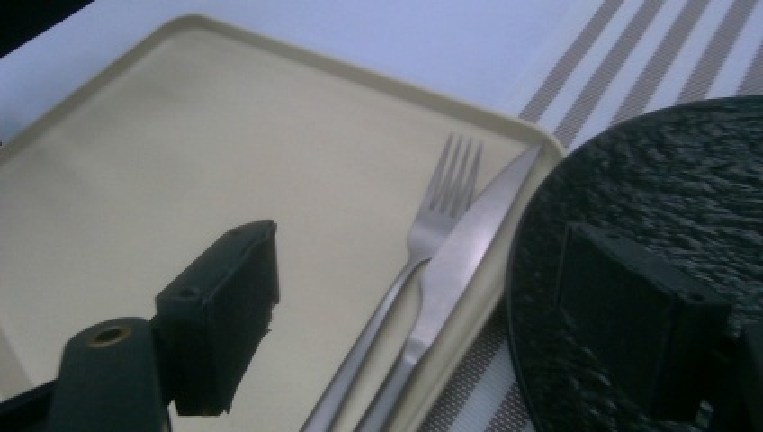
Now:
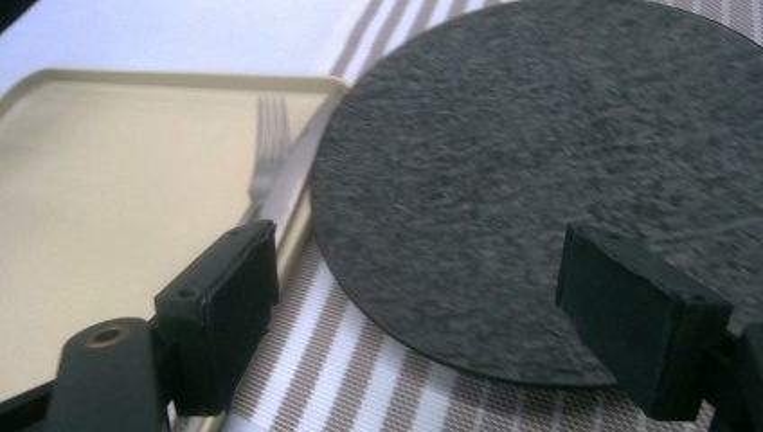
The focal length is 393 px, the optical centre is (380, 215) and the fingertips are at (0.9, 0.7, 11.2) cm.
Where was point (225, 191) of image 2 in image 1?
[379, 227]
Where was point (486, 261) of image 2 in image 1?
out of view
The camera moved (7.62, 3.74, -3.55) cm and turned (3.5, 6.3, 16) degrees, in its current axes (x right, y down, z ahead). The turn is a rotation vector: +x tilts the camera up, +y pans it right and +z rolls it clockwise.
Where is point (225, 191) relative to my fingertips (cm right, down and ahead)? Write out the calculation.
Same point in image 1: (379, 227)
Lens distortion: small
Without the rotation = (379, 227) rotated by (-3.5, -6.3, -16) degrees = (343, 257)
Parallax in x = 343 - 225 = 118 px
Pixels from centre = 343 - 380 = -37 px
Depth = (focal length * move right - pixels from centre * move ahead) / parallax = (393 * 7.62 - (-37) * (-3.55)) / 118 = (2994.66 - 131.35) / 118 = 2863.31 / 118 = 24.3 cm
Right of the camera = (x - centre x) * depth / focal length = (225 - 380) * 24.3 / 393 = -9.6 cm
Down from the camera = (y - centre y) * depth / focal length = (191 - 215) * 24.3 / 393 = -1.5 cm
From the fingertips = (right, down, depth) - fingertips = (-9.6, -1.5, 24.3) - (0.9, 0.7, 11.2) = (-10.5, -2.2, 13.1) cm
If I closed now, would that point be between the fingertips? no
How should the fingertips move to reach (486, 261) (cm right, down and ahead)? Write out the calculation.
Same point in image 1: out of view, so can't triangulate
Depth by eye ≈ 16.3 cm
Right of the camera = (x - centre x) * depth / focal length = (486 - 380) * 16.3 / 393 = 4.4 cm
Down from the camera = (y - centre y) * depth / focal length = (261 - 215) * 16.3 / 393 = 1.9 cm
From the fingertips = (right, down, depth) - fingertips = (4.4, 1.9, 16.3) - (0.9, 0.7, 11.2) = (3.5, 1.2, 5.1) cm
If I closed now, would that point be between the fingertips? no
